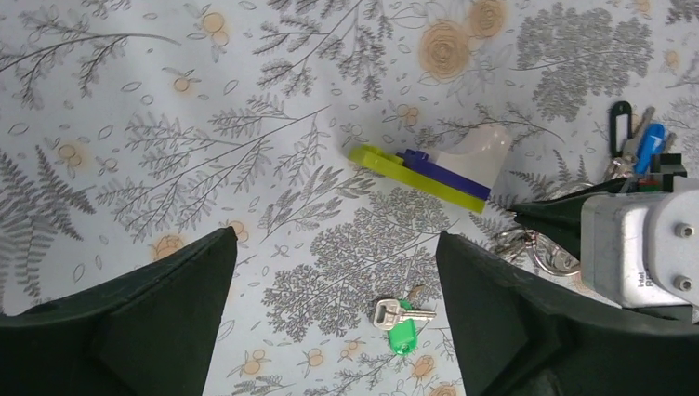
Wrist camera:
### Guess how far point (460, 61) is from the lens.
About 11.4 inches.

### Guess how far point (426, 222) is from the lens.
About 12.1 inches.

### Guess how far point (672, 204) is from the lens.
About 5.6 inches.

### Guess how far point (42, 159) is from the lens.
About 9.0 inches.

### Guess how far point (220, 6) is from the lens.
About 9.4 inches.

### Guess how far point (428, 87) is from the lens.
About 11.3 inches.

